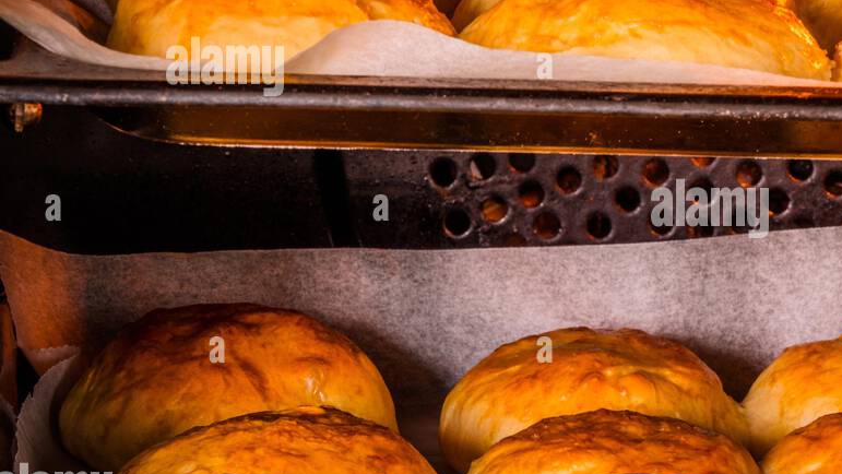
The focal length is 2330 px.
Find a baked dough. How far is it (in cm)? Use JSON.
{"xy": [652, 24], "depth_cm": 68.2}
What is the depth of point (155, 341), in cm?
74.1
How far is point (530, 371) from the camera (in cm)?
74.9
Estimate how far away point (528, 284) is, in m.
0.805
